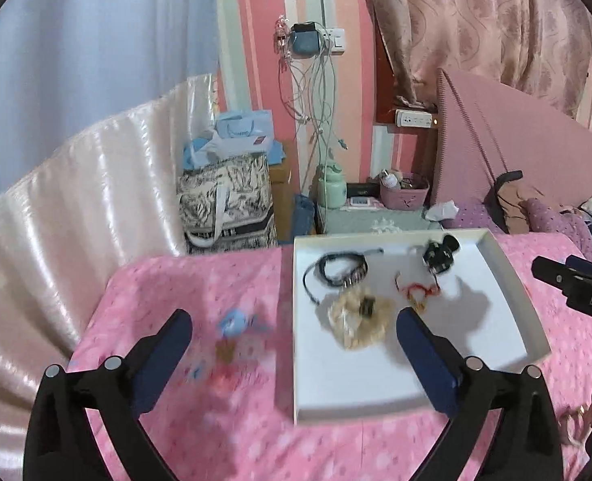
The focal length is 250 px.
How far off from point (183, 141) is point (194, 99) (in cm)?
23.8

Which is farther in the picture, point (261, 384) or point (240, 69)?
point (240, 69)

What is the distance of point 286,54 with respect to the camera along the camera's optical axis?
66.3cm

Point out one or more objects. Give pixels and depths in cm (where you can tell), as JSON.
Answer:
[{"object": "cream scrunchie", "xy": [357, 319], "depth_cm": 26.1}, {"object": "patterned tote bag", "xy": [223, 202], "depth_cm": 51.7}, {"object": "black leather bracelet", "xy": [339, 269]}, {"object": "red cord bracelet", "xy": [416, 293]}, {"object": "pink floral bedspread", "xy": [196, 347], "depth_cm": 25.0}, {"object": "white tray", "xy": [507, 290]}]

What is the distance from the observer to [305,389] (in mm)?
223

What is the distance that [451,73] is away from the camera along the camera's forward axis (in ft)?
1.98

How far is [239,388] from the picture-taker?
0.22 meters

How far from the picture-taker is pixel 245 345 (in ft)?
0.85

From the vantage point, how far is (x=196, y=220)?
0.56 m

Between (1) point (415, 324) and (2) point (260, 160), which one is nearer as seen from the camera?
(1) point (415, 324)

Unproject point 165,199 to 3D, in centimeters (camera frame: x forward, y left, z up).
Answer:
(39.7, 22.9, 7.2)

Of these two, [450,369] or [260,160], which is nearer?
[450,369]

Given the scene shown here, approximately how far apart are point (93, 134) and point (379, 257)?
0.47 m

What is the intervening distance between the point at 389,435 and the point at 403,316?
17.9cm

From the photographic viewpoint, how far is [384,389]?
215 mm

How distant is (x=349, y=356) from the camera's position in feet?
0.81

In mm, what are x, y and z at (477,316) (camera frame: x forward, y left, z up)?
(257, -240, -100)

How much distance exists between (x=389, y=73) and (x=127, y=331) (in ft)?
3.25
